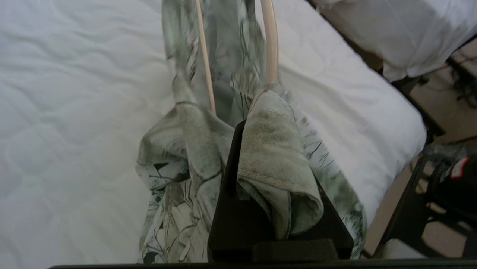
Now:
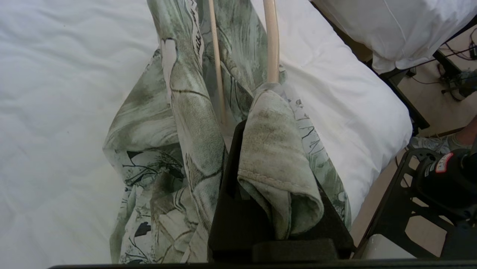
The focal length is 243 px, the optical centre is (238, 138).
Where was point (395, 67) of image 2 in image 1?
[406, 75]
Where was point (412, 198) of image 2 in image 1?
[428, 204]
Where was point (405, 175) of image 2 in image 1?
[420, 181]
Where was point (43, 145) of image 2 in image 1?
[77, 152]
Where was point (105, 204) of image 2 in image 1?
[132, 207]
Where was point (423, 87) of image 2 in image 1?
[436, 95]
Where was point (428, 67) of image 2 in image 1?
[441, 75]
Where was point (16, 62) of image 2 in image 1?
[54, 78]
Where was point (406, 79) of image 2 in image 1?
[419, 86]
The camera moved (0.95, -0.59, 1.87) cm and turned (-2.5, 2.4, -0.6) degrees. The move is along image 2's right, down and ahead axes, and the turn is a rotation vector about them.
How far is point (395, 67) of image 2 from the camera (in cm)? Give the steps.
In image 1: (406, 75)
Lens distortion: small
Without the rotation = (406, 75) rotated by (2.5, -2.4, 0.6) degrees = (394, 67)
Disparity in x = 394 - 395 = -1 px, too small to triangulate
Depth by eye ≈ 102.2 cm
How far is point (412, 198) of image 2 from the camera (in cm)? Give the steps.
In image 1: (428, 204)
Lens distortion: small
Without the rotation = (428, 204) rotated by (2.5, -2.4, 0.6) degrees = (410, 193)
Disparity in y = 193 - 198 = -5 px, too small to triangulate
Depth by eye ≈ 45.5 cm
